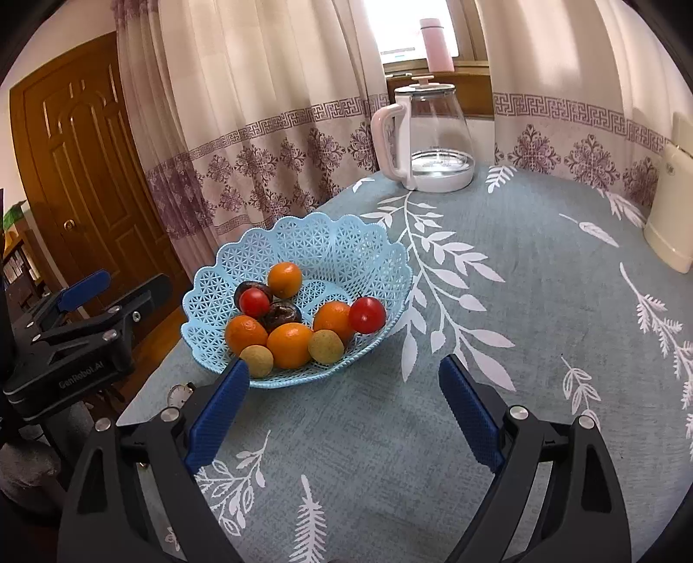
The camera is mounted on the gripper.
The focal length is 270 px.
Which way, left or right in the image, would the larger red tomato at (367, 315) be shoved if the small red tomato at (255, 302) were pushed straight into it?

Right.

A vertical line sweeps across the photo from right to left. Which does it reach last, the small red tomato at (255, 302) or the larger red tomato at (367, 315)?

The small red tomato.

